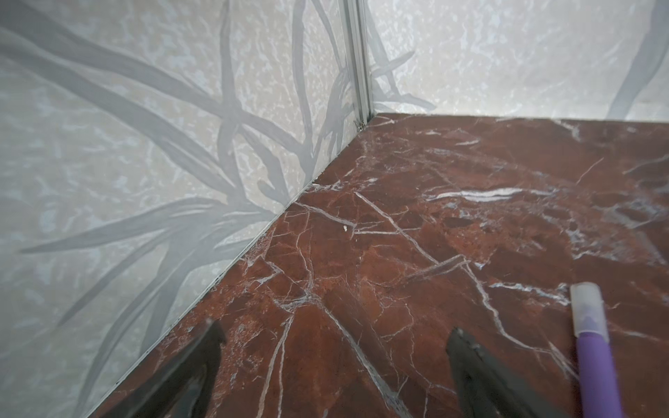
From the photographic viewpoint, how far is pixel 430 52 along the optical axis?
0.406 meters

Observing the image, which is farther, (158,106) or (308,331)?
(158,106)

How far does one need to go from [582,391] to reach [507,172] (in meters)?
0.214

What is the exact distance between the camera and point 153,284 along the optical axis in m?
0.275

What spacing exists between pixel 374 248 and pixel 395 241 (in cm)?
2.4

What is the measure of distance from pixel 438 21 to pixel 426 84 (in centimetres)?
9.1

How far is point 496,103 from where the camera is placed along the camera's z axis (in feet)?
1.301

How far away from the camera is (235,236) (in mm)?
346

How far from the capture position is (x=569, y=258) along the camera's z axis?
19.6 centimetres

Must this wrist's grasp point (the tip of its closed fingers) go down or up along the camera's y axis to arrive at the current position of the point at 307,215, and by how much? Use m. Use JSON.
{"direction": "up", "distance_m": 0.041}

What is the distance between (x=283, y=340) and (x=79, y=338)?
212 mm

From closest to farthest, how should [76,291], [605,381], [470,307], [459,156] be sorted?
[605,381], [470,307], [76,291], [459,156]

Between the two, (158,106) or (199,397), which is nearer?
(199,397)

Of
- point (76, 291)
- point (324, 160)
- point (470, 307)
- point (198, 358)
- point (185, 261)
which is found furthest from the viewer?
point (324, 160)

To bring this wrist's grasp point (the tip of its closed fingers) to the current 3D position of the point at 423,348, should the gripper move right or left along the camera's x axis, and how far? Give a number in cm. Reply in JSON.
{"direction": "right", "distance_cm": 6.7}

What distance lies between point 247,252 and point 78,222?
0.153 m

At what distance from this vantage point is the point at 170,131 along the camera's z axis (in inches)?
10.12

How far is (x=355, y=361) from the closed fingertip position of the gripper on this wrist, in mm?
105

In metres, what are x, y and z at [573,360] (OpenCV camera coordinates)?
(0.155, 0.092, 0.150)

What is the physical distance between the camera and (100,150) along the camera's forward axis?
0.217 m

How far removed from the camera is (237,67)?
0.984 feet

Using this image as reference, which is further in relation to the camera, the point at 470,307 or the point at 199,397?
the point at 470,307

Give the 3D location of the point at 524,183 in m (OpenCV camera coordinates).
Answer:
(0.216, -0.025, 0.264)

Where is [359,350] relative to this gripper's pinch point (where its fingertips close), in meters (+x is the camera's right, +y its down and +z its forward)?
(0.021, 0.055, 0.089)

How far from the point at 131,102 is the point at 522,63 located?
19.90 inches

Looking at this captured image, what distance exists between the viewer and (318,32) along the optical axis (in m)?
0.392

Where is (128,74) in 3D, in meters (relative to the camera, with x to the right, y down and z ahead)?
(-0.193, -0.118, 0.220)
